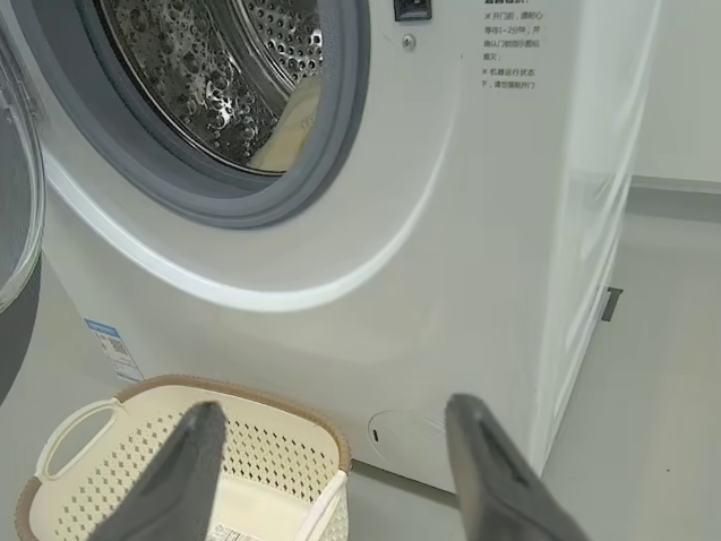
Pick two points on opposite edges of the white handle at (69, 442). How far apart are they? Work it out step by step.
Real span ≈ 10.1 cm
Endpoints: (36, 475), (113, 399)
Span in pixels = sqrt((113 - 36)^2 + (475 - 399)^2) = 108 px
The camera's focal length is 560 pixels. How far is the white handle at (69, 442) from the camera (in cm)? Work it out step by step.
Depth = focal length * real span / span in pixels = 560 * 10.1 / 108 = 52.4 cm
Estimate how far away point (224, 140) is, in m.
0.620
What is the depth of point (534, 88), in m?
0.289
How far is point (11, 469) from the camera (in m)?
0.745
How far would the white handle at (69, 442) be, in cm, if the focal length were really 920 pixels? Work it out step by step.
Depth = focal length * real span / span in pixels = 920 * 10.1 / 108 = 86.0 cm
